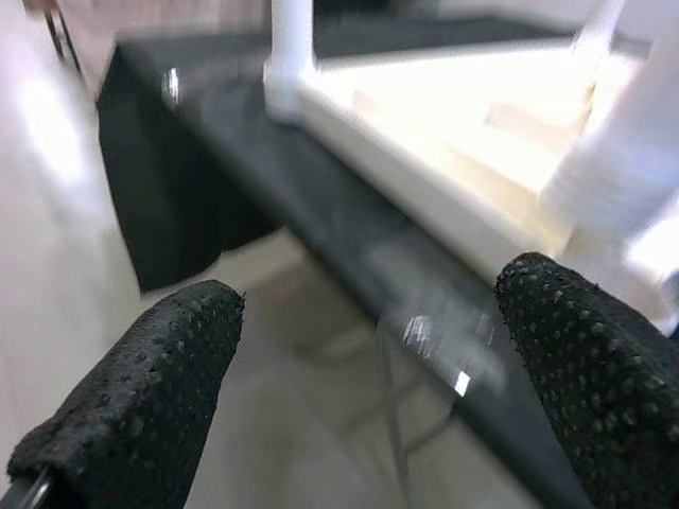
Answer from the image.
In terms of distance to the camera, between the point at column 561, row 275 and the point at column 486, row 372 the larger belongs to the point at column 486, row 372.
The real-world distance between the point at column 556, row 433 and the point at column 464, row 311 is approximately 16.2 cm.
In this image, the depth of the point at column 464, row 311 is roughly 24.0 cm.
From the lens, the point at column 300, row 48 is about 42.7 cm away.
